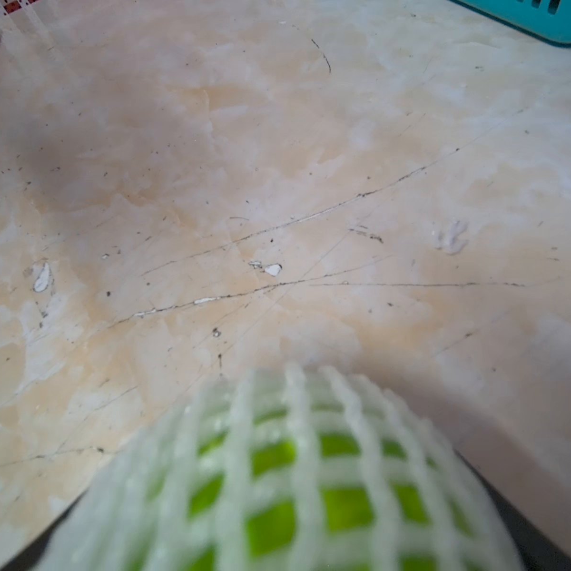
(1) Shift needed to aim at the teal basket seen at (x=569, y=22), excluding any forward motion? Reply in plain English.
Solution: About 15.8 centimeters right and 12.8 centimeters up.
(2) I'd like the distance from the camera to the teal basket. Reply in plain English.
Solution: I'd say 17.6 centimeters.
